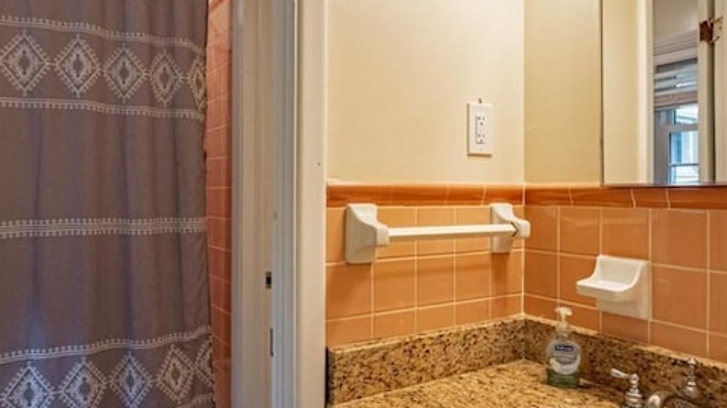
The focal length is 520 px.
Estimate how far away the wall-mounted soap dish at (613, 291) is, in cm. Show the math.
Edge pixels: (575, 286), (649, 286)
True span ≈ 13.9 cm
Apparent span = 649 − 575 = 74 px
Distance from the camera = focal length × true span / apparent span = 520 × 13.9 / 74 = 97.7 cm
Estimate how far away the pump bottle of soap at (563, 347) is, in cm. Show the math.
Edge pixels: (564, 306), (563, 387)
True span ≈ 15.5 cm
Apparent span = √((564 − 563)² + (387 − 306)²) = 81 px
Distance from the camera = focal length × true span / apparent span = 520 × 15.5 / 81 = 99.5 cm
